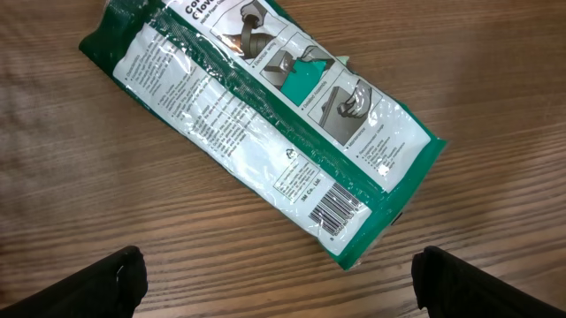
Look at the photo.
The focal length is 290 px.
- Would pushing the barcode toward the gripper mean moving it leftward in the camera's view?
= yes
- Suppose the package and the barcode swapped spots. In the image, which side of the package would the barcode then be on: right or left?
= left
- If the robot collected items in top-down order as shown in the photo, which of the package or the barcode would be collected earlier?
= the package
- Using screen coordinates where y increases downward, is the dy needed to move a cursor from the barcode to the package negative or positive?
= negative
